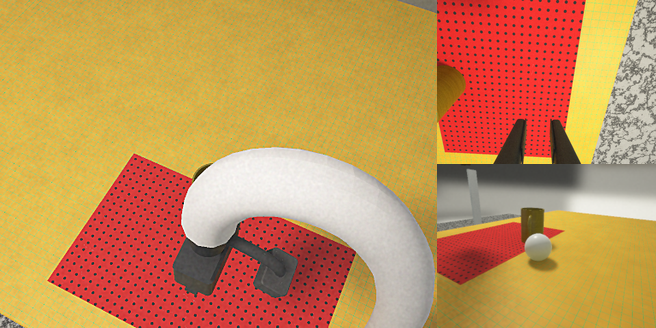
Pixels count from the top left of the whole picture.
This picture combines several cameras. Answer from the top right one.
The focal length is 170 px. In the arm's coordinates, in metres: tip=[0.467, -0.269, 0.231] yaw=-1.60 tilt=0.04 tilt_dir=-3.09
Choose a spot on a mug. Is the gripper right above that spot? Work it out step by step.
Mug: at (438, 93)
Spot straight below the gripper: (539, 48)
Gap right in the picture ≈ -0.160 m
Gap up in the picture ≈ -0.054 m
Picture right, in the arm's axes = (cos(yaw), sin(yaw)) = (cos(-1.60), sin(-1.60)) = (-0.029, -1.000)
Picture up, in the arm's axes = (-sin(yaw), cos(yaw)) = (1.000, -0.029)
Move = gap right · picture right + gap up · picture up = -0.160 · (-0.029, -1.000) + (-0.054) · (1.000, -0.029) = (-0.049, 0.162) m
New position = tip + move = (0.467, -0.269) + (-0.049, 0.162) = (0.418, -0.107) m
Distance to move = √((-0.049)² + 0.162²) = 0.169 m
Lined up (within 0.02 m)? 0.169 ≥ 0.02, so no
